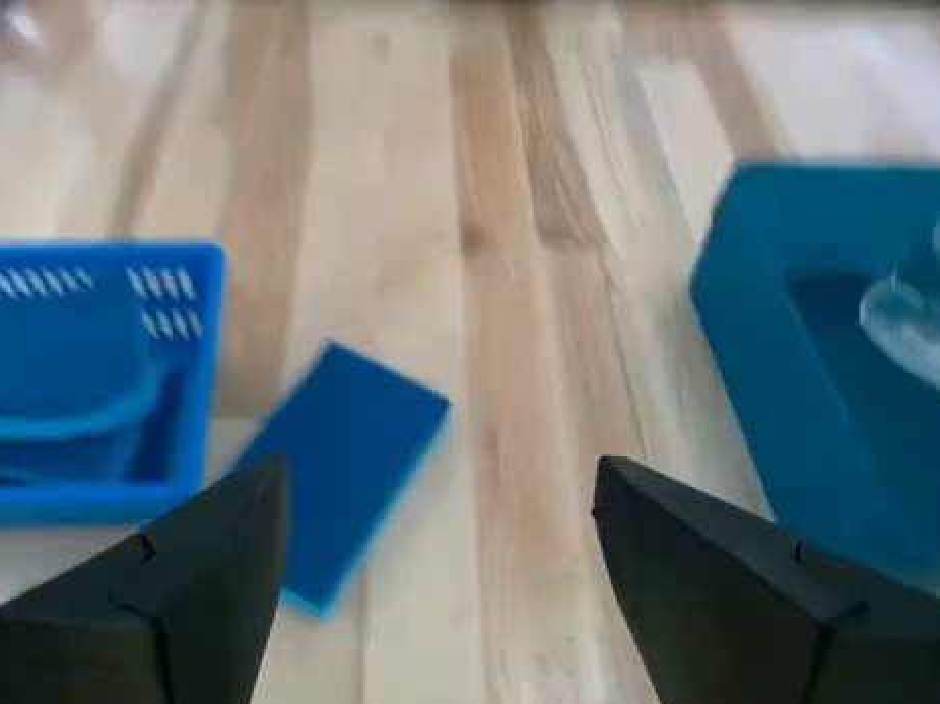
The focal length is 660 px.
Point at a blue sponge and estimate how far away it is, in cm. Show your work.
Pixel: (354, 425)
Opposite edges: (259, 432), (388, 510)
Apparent span = sqrt((388 - 259)^2 + (510 - 432)^2) = 151 px
True span: about 6.4 cm
Depth = focal length * true span / apparent span = 660 * 6.4 / 151 = 28.0 cm
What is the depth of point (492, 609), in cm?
25.4
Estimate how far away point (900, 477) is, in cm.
29.0
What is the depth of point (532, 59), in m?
0.47
